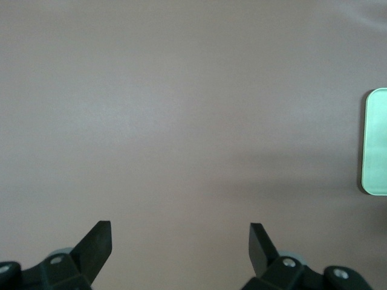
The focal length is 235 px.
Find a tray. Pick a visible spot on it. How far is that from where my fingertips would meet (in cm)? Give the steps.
Where the fingertips would meet: at (180, 236), depth ≈ 16.4 cm
Tray: at (374, 141), depth ≈ 57.8 cm
Ahead = object depth − fingertip depth = 57.8 − 16.4 = 41.4 cm
Right of the fingertips ≈ 45.7 cm
Down from the fingertips ≈ -7.7 cm
Distance = √(ahead² + right² + down²) = √(41.4² + 45.7² + (-7.7)²) = 62.1 cm
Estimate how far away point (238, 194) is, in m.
0.601
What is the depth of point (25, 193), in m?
0.618
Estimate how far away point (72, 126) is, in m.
0.605
